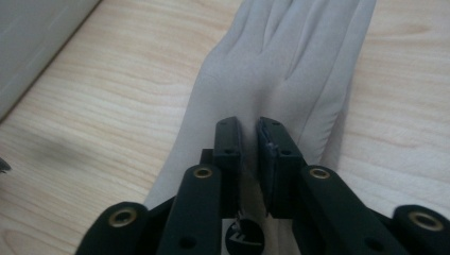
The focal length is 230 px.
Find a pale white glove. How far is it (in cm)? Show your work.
Pixel: (275, 74)
Edges: (194, 87), (330, 130)
Apparent size = sqrt((330 - 194)^2 + (130 - 87)^2) = 143 px
True size: about 6.8 cm
Depth = focal length * true size / apparent size = 230 * 6.8 / 143 = 10.9 cm
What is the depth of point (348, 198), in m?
0.060
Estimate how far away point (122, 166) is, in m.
0.147
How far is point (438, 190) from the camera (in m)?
0.114
